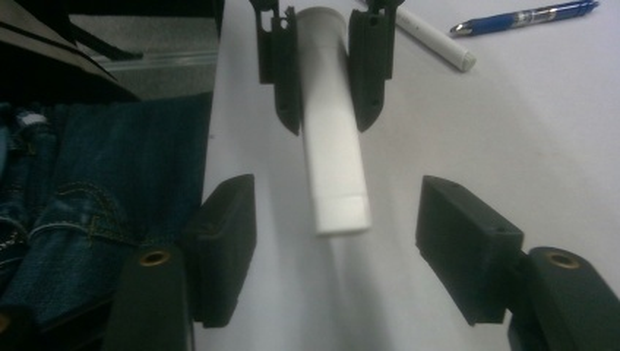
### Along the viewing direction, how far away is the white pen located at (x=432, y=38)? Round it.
Looks like 0.24 m.

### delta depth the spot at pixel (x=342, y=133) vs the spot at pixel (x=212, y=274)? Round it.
Approximately 0.05 m.

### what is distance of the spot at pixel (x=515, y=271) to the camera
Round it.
That's 0.07 m.

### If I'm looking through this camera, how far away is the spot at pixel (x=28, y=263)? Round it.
I'd estimate 0.17 m.

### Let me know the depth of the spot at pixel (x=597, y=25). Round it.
Roughly 0.27 m.

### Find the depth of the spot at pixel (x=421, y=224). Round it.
The spot at pixel (x=421, y=224) sits about 0.10 m away.

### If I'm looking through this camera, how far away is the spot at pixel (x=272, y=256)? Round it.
Estimated at 0.14 m.

